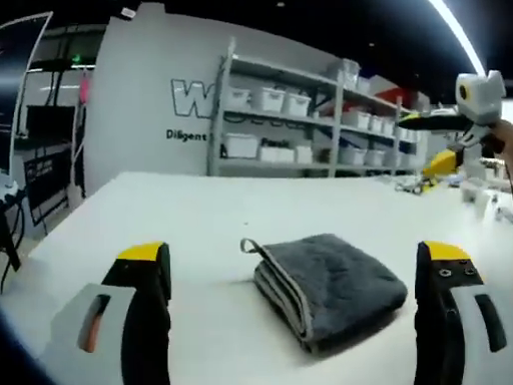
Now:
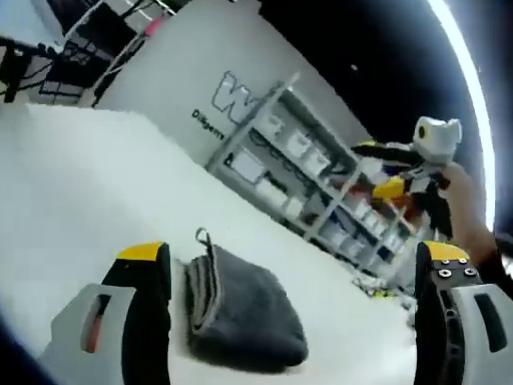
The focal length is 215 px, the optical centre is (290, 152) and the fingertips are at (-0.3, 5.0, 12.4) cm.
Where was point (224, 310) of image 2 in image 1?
[313, 303]
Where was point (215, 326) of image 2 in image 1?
[317, 323]
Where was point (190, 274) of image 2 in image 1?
[263, 287]
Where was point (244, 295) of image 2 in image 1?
[318, 273]
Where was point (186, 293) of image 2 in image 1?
[271, 306]
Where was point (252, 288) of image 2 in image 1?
[319, 261]
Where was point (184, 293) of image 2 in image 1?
[269, 307]
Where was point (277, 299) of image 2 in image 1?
[346, 255]
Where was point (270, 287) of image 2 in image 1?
[332, 248]
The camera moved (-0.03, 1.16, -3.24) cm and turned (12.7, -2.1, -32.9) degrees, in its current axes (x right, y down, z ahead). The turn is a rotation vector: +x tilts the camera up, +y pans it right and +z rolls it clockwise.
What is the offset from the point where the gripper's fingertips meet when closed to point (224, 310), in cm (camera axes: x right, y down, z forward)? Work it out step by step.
In image 1: (313, 303)
Lens distortion: too large to triangulate
Depth by eye ~ 18.5 cm
Right of the camera ~ -7.4 cm
Down from the camera ~ 17.9 cm
From the fingertips = (right, down, depth) - fingertips = (-7.4, 17.9, 18.5) - (-0.3, 5.0, 12.4) = (-7.1, 12.9, 6.1) cm
Between the fingers? no
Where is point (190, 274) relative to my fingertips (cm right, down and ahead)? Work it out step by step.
In image 1: (263, 287)
Lens distortion: too large to triangulate
Depth by eye ~ 25.2 cm
Right of the camera ~ -14.5 cm
Down from the camera ~ 17.8 cm
From the fingertips = (right, down, depth) - fingertips = (-14.5, 17.8, 25.2) - (-0.3, 5.0, 12.4) = (-14.2, 12.8, 12.8) cm
Between the fingers? no
